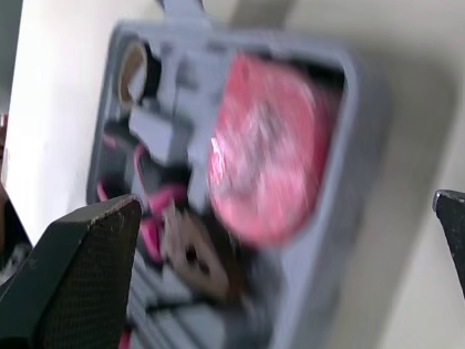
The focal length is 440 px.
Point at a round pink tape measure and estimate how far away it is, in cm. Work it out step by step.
Position in the image: (266, 155)
Opposite edges: (245, 243), (290, 65)
Span in pixels = √((290 - 245)² + (243 - 65)²) = 184 px
Actual span ≈ 5.6 cm
Depth = focal length · actual span / span in pixels = 440 · 5.6 / 184 = 13.4 cm
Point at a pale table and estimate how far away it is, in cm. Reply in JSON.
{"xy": [448, 17], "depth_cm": 10.1}
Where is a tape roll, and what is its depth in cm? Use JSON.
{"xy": [133, 75], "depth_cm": 25.4}
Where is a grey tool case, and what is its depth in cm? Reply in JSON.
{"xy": [367, 172], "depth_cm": 11.6}
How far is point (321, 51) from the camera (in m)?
0.12
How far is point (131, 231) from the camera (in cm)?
9.5
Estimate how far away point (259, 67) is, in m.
0.14
